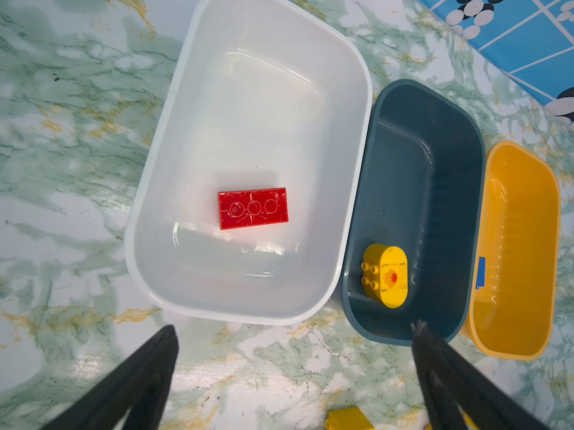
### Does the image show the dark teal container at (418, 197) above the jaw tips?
yes

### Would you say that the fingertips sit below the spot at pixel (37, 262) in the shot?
yes

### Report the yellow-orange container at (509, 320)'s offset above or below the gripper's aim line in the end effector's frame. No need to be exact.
21 centimeters down

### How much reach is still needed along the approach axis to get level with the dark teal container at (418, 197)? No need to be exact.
roughly 23 centimeters

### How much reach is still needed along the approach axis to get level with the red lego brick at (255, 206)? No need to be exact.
roughly 14 centimeters

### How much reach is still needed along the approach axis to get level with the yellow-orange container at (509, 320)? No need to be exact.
roughly 17 centimeters

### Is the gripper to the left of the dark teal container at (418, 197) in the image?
yes

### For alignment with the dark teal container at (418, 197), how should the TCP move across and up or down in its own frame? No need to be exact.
17 centimeters right, then 6 centimeters down

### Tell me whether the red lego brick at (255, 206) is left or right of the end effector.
left

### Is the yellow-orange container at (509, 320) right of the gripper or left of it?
right

